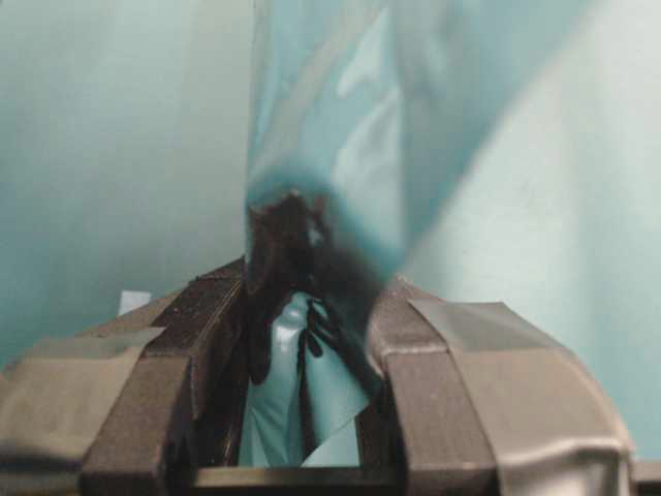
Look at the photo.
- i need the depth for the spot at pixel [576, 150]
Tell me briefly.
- Looks like 17.3 centimetres.
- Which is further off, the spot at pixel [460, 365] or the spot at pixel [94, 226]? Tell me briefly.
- The spot at pixel [94, 226] is the farther one.
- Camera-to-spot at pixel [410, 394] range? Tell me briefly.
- I'd say 6.9 centimetres.
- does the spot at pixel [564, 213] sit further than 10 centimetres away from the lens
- Yep.
